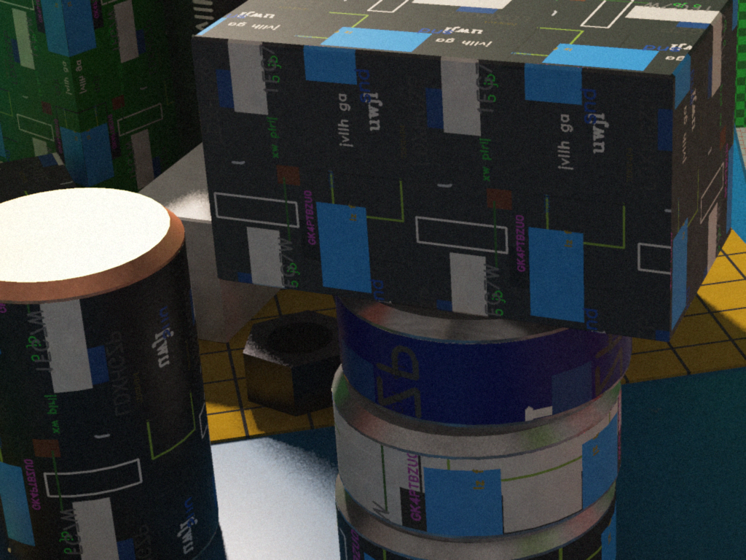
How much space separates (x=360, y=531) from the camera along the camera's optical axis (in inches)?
20.21

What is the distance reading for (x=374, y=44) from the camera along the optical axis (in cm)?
45.3

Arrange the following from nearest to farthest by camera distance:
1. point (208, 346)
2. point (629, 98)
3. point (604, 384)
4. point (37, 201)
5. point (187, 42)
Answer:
point (629, 98) → point (604, 384) → point (37, 201) → point (208, 346) → point (187, 42)

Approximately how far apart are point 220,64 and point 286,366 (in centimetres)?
18.0

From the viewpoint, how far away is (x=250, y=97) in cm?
46.9

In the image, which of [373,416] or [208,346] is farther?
[208,346]

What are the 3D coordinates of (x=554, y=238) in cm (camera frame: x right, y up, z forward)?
(4.6, 1.1, 45.0)

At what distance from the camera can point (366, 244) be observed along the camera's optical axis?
0.474 meters

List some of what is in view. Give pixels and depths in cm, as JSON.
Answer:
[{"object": "nut", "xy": [293, 362], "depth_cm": 62.7}]

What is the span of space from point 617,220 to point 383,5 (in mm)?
93

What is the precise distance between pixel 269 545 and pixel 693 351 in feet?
0.620

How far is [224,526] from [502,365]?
14.6cm

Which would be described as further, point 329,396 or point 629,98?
point 329,396

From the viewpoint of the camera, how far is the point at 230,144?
1.568 ft

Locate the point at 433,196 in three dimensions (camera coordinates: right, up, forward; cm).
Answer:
(1.6, 2.2, 46.0)

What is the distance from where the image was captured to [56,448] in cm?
51.5

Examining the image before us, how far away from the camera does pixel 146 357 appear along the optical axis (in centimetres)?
51.4

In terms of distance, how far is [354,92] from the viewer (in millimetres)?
455
